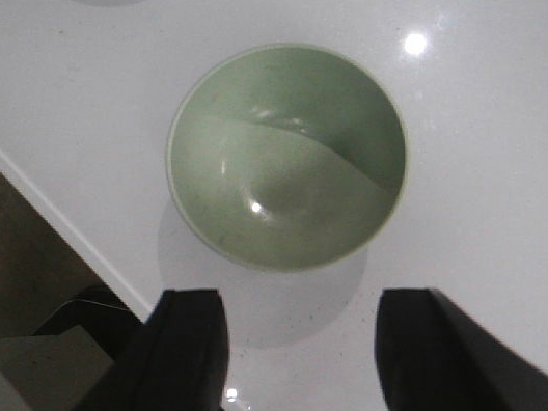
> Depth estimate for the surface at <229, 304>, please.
I'd say 32.4 centimeters.
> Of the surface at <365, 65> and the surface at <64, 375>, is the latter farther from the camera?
Yep
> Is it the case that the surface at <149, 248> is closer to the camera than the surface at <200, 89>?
Nope
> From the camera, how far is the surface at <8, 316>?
About 112.3 centimeters from the camera.
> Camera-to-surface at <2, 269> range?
I'd estimate 114.6 centimeters.
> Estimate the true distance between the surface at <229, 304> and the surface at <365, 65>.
Estimated: 18.5 centimeters.
